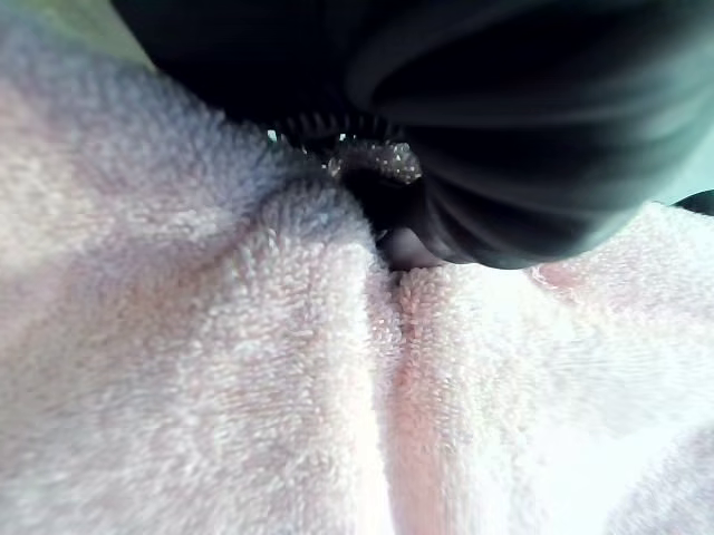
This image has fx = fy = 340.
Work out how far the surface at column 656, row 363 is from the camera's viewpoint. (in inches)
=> Seen from the camera, the surface at column 656, row 363 lies at a depth of 3.8 in.
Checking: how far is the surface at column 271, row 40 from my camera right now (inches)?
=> Along the camera's viewing axis, the surface at column 271, row 40 is 2.5 in out.
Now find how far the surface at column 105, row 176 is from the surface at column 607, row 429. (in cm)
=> In the real scene, the surface at column 607, row 429 and the surface at column 105, row 176 are separated by 14.3 cm, point to point.
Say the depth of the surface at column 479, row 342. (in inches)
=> The distance between the lens and the surface at column 479, row 342 is 3.3 in.
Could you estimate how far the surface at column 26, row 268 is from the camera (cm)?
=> The distance from the camera to the surface at column 26, row 268 is 7.7 cm.
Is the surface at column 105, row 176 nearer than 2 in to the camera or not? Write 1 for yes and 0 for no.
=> 0
